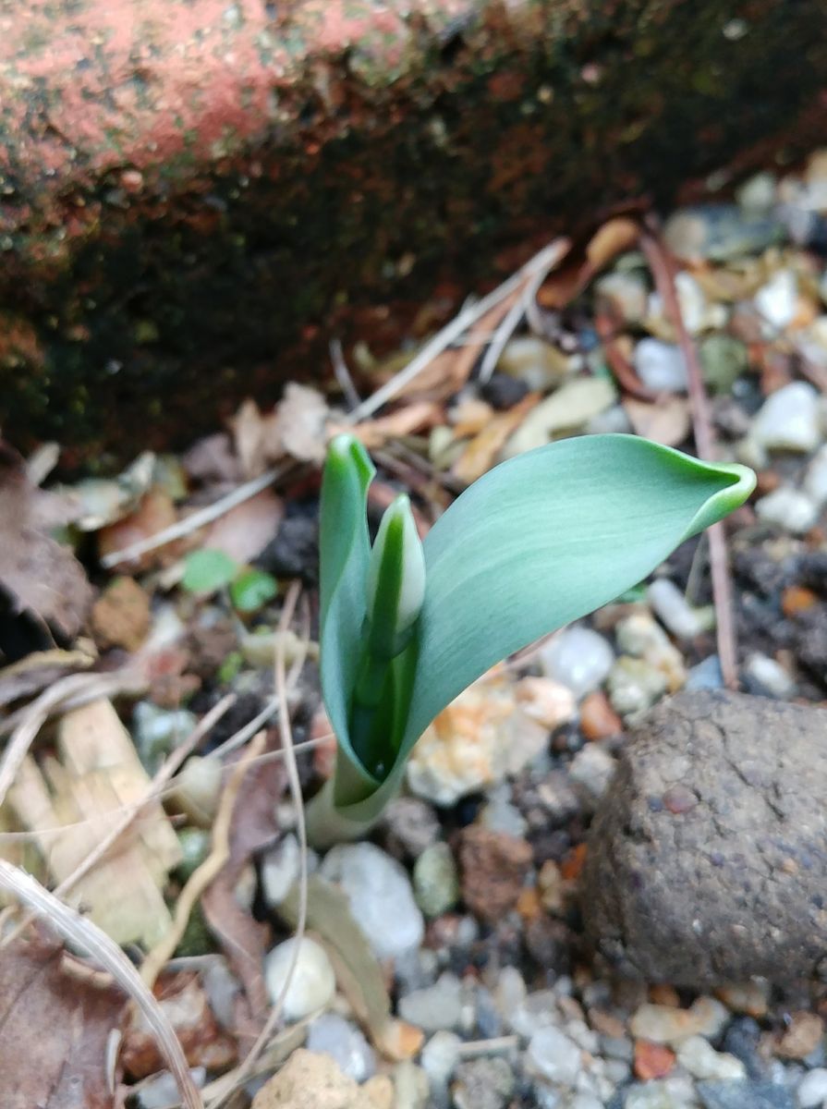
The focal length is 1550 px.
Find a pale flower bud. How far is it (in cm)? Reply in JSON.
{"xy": [395, 580], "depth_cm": 18.3}
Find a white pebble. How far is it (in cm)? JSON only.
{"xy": [377, 896], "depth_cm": 22.9}
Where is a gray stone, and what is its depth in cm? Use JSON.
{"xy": [719, 232], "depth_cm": 29.7}
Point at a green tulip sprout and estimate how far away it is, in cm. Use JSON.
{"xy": [478, 584], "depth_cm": 18.3}
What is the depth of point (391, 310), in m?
0.271
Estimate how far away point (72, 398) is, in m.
0.238
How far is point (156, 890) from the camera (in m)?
0.222
